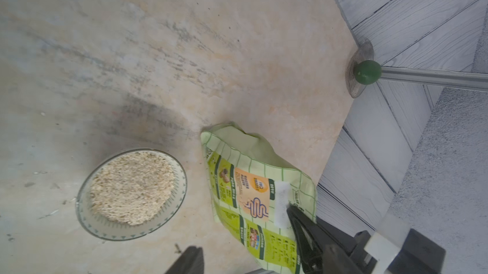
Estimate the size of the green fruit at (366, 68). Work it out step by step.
True span ≈ 6.8 cm
Opposite edges: (364, 60), (371, 83)
Span in the image = √((371 − 364)² + (83 − 60)²) = 24 px
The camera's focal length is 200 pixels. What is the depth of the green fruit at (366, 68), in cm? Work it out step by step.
Distance = focal length × true span ÷ span in the image = 200 × 6.8 ÷ 24 = 56.7 cm
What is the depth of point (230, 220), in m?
0.314
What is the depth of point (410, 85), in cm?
60.5
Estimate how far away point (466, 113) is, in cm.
53.0
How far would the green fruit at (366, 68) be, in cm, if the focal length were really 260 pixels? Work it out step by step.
Distance = focal length × true span ÷ span in the image = 260 × 6.8 ÷ 24 = 73.7 cm
